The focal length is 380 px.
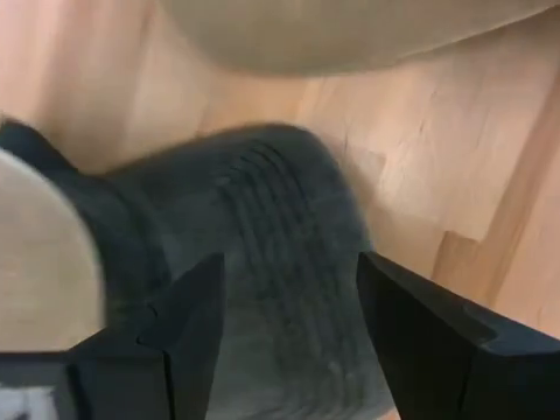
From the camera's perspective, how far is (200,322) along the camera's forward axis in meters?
0.074

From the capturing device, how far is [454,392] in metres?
0.066

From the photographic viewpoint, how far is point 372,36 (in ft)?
0.500

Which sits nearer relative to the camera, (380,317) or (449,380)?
(449,380)

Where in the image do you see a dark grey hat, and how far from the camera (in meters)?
[265, 244], 0.152 meters

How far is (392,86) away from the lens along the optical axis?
0.495 feet

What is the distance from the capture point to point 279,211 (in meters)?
0.152

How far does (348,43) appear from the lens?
15.6 centimetres

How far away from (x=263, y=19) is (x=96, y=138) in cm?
11.0

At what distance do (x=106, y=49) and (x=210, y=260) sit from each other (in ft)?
0.532

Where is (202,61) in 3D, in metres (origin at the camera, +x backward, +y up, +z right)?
(-0.180, 0.071, -0.037)

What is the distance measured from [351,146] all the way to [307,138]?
0.062ft

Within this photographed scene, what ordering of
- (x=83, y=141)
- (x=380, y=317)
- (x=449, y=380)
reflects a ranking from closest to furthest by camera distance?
(x=449, y=380)
(x=380, y=317)
(x=83, y=141)

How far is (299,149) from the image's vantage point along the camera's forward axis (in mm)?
152

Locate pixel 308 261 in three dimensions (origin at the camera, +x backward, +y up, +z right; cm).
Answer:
(-15.1, -2.0, 1.1)

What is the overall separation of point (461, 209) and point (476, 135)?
0.027 m

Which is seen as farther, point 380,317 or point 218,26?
point 218,26

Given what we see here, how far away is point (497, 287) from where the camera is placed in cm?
14.1
